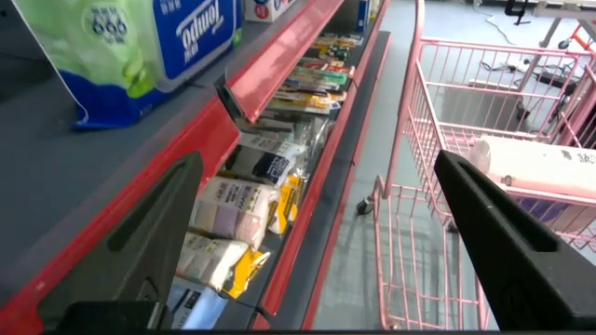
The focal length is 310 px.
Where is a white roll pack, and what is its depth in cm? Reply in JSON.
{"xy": [546, 167], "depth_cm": 42.2}
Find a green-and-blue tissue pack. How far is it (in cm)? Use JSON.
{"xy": [140, 42], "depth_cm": 18.1}
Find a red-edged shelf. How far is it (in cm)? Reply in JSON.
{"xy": [270, 79], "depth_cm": 29.9}
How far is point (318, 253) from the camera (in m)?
1.032
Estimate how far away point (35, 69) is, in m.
0.270
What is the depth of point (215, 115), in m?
0.231
